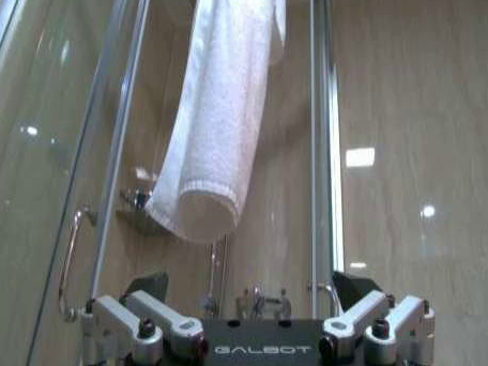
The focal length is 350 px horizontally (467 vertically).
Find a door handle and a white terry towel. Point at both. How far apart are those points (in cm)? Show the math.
Door handle: pixel (70, 313), depth ≈ 58.4 cm
White terry towel: pixel (198, 198), depth ≈ 56.8 cm
Difference in the image plane ≈ 26.3 cm
Depth difference = 58.4 − 56.8 = 1.6 cm
Total distance = √(difference in the image plane² + depth difference²) = √(26.3² + 1.6²) = 26.3 cm
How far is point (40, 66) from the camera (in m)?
1.05
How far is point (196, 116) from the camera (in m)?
0.60
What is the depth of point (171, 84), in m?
1.81
